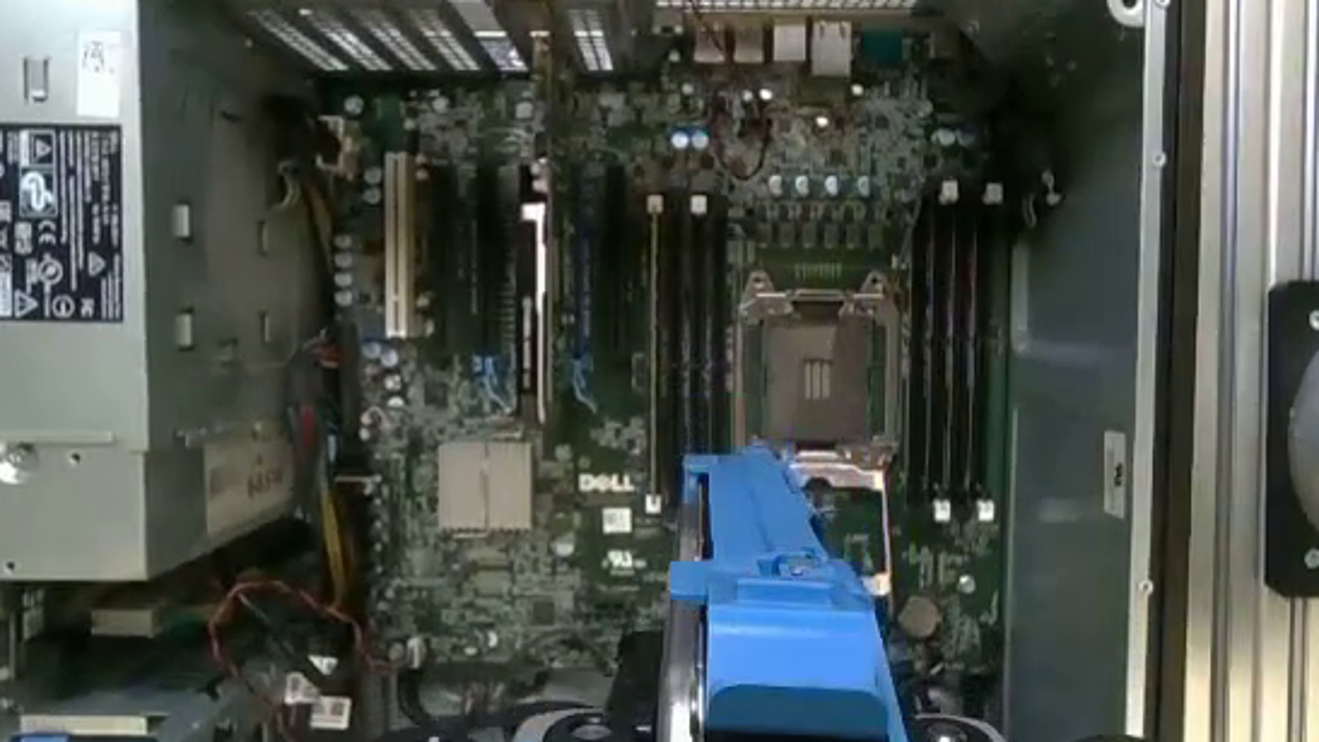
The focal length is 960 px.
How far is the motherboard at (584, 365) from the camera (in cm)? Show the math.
Actual span ≈ 31.5 cm
Opposite edges: (350, 374), (1003, 350)
Span in the image = sqrt((1003 - 350)^2 + (374 - 350)^2) = 653 px
Distance = focal length * actual span / span in the image = 960 * 31.5 / 653 = 46.3 cm
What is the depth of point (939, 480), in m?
0.462
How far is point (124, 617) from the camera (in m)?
0.379
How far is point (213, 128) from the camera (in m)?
0.358
